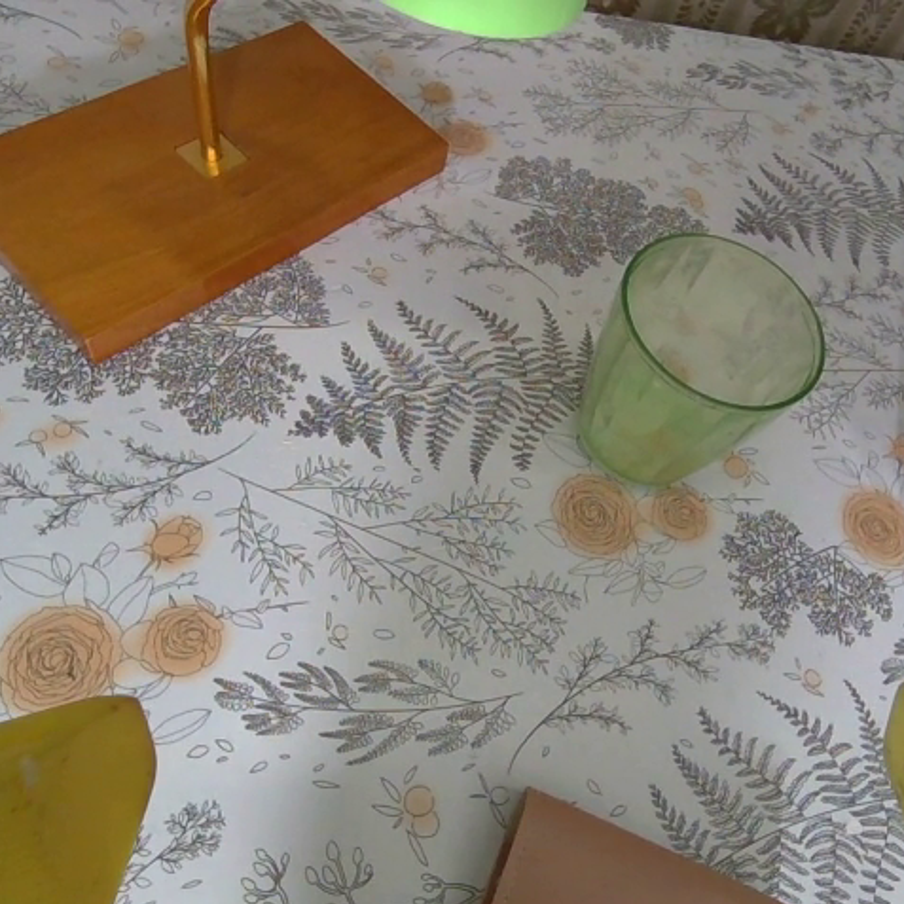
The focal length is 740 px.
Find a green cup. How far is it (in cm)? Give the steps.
Position in the image: (713, 342)
Edges: (661, 484), (750, 250)
Size in pixels = sqrt((750 - 661)^2 + (484 - 250)^2) = 250 px
Physical size ≈ 10.4 cm
Depth = focal length * physical size / size in pixels = 740 * 10.4 / 250 = 30.8 cm
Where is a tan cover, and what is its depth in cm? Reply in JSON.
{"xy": [565, 861], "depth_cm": 24.5}
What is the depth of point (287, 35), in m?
0.41
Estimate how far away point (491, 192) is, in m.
0.41
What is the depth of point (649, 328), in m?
0.34
